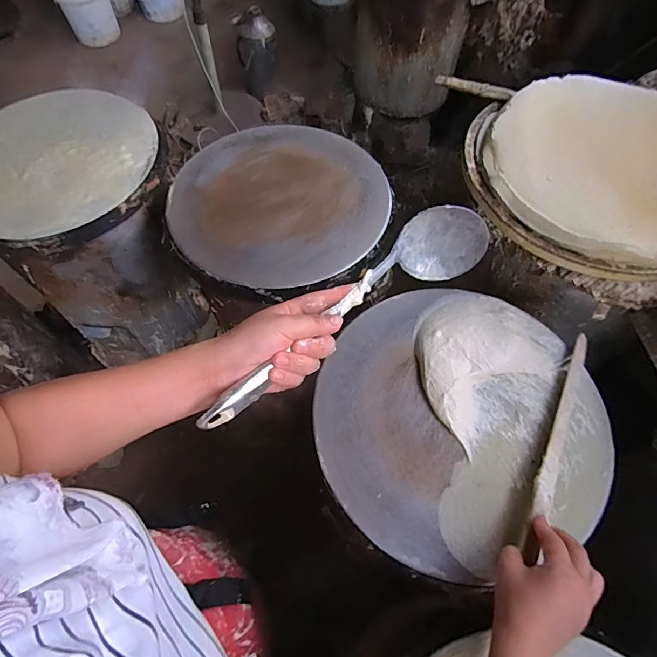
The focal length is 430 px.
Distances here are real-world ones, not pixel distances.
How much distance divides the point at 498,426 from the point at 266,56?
2.12m

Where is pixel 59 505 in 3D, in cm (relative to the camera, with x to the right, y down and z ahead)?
(-15.4, 10.1, 24.5)

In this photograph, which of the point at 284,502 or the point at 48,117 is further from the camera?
the point at 284,502

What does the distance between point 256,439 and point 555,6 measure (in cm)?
156.2

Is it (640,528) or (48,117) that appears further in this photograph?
(48,117)

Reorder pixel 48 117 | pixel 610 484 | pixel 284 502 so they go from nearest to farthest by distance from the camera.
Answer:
1. pixel 610 484
2. pixel 48 117
3. pixel 284 502

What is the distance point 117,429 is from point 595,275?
0.59m

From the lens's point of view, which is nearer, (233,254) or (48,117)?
(233,254)

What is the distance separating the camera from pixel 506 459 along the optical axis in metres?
0.51

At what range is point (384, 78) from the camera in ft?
4.76

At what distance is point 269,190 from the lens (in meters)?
0.72

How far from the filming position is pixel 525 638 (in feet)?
1.18

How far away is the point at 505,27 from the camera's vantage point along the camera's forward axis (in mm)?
1291

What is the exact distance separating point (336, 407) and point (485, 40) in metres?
1.40

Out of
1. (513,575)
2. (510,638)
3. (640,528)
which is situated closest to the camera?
(510,638)

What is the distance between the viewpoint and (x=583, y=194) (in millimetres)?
590

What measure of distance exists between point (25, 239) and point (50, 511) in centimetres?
61.9

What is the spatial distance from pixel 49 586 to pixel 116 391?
16.4 cm

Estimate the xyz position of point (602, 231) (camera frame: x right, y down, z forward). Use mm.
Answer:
(357, -126, 557)

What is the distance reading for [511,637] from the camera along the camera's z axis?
360 mm

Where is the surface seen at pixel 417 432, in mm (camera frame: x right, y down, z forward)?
(109, 128, 526)

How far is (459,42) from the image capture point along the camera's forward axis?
1.39 meters

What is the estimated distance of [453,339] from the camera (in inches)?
22.46
